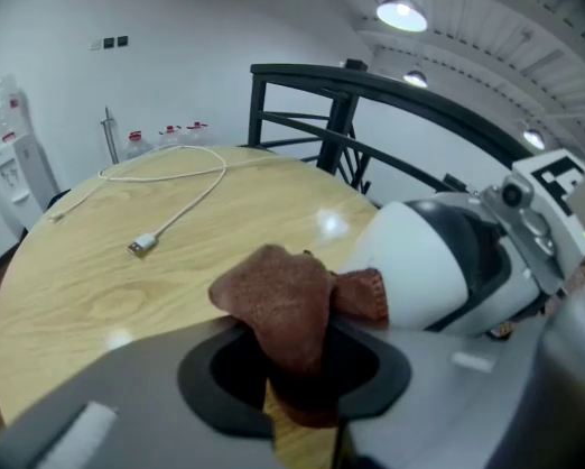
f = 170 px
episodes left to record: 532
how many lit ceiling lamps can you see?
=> three
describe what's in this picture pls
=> A gripper holds a reddish-brown cloth over a round wooden table with a white USB cable on it, with another white robot arm or gripper at the right and a black railing behind.
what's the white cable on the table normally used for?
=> charging or data transfer
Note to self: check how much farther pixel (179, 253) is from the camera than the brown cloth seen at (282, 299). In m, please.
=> 0.074
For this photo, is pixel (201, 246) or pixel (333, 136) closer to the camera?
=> pixel (201, 246)
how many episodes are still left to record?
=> 532 episodes
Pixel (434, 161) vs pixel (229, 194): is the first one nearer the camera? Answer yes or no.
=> No.
